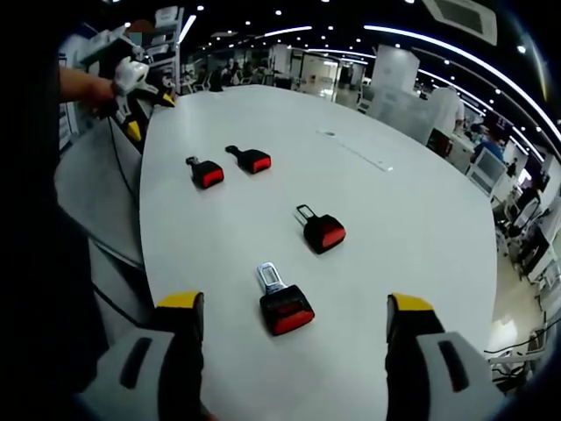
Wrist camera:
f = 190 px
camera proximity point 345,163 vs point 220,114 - point 345,163
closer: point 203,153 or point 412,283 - point 412,283
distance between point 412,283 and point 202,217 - 14 inches
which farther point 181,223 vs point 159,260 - point 181,223
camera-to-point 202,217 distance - 11 inches
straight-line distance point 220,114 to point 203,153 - 16 inches
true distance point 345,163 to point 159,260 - 18 inches
